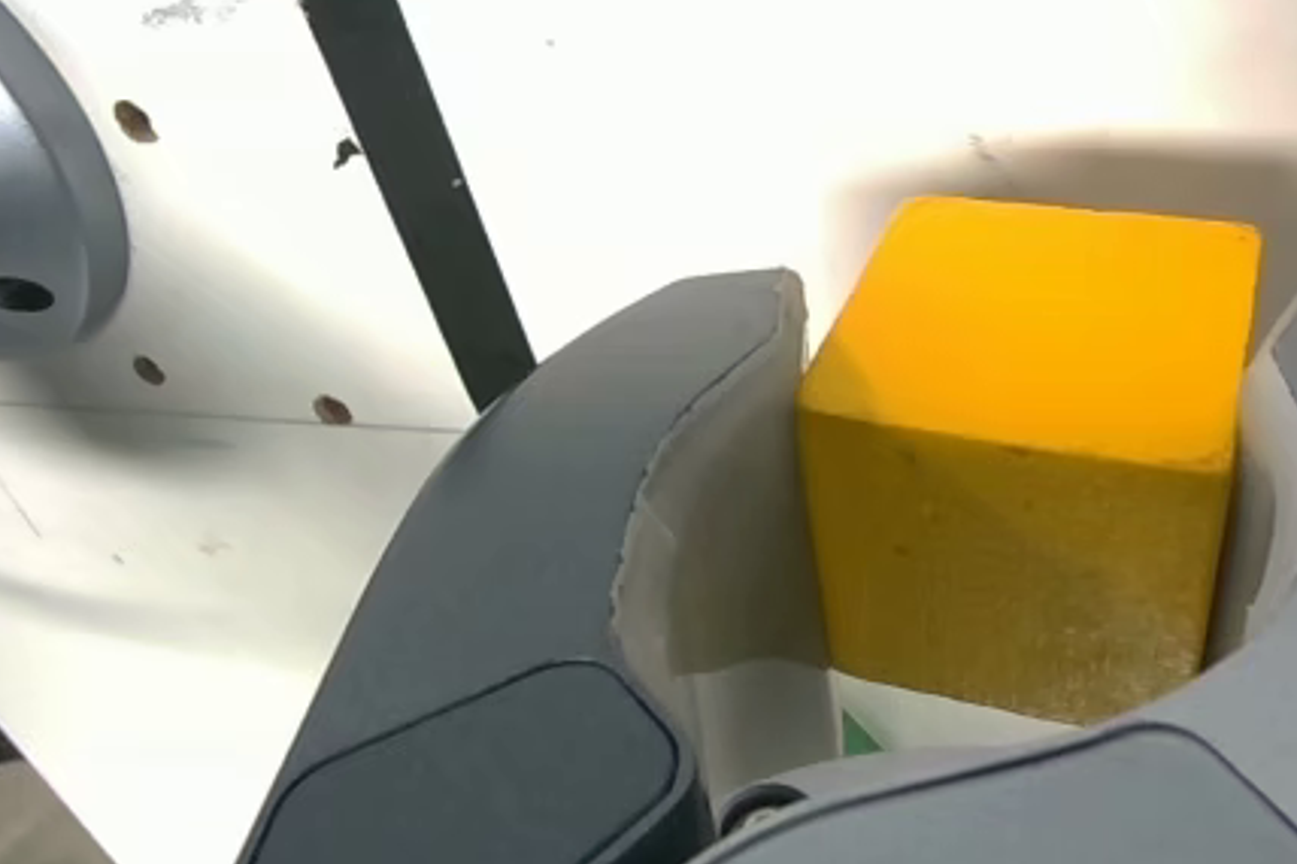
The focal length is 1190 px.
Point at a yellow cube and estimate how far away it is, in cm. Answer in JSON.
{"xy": [1050, 589], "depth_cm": 11.1}
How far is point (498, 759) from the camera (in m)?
0.070
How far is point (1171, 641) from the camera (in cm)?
11.0
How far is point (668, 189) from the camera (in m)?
0.198
